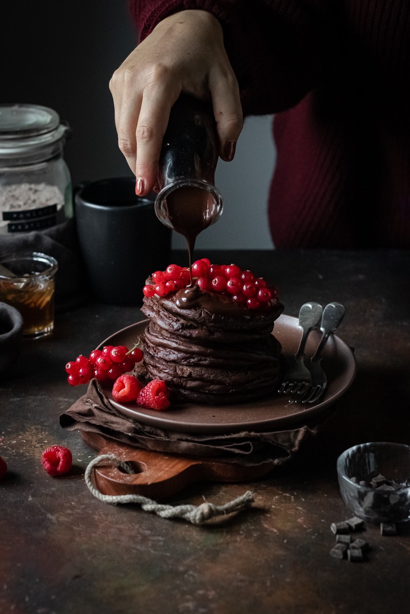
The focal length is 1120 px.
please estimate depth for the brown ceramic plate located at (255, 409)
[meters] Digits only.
0.772
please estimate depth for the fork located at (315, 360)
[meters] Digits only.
0.823
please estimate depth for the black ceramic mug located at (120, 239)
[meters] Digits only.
0.998
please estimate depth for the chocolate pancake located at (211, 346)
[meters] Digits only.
0.778
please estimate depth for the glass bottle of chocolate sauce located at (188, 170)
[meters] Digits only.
0.741
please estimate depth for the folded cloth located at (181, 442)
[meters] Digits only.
0.745
